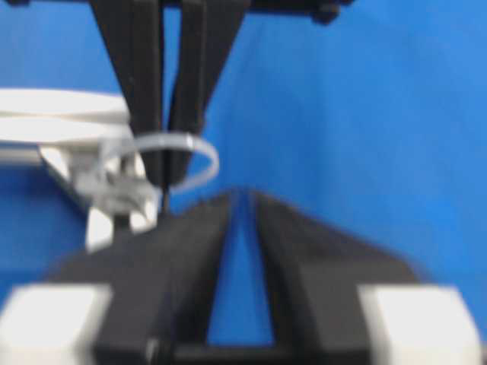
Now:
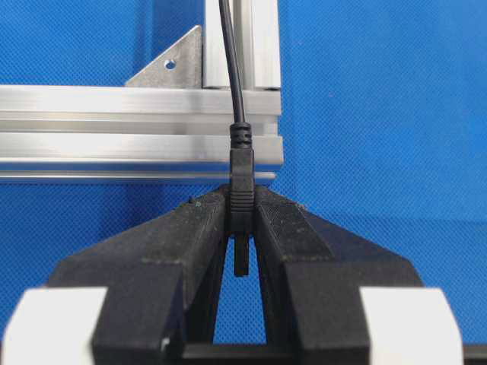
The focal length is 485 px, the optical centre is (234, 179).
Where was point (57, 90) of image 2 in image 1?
out of view
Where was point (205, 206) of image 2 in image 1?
on the gripper
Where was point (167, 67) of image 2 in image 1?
out of view
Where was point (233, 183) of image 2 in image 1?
moved
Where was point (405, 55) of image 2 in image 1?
out of view
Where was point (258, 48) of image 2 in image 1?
out of view
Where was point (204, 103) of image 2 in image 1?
out of view
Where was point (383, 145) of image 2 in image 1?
out of view
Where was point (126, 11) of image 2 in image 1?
out of view
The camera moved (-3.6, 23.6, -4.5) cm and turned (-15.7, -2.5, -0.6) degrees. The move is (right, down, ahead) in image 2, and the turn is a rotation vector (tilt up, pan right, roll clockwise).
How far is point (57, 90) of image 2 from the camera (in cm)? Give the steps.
Same point in image 1: out of view, so can't triangulate
Depth ~ 17.9 cm
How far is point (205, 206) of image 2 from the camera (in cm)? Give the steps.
Same point in image 1: it moves with the camera, so can't triangulate
Depth ~ 12.3 cm
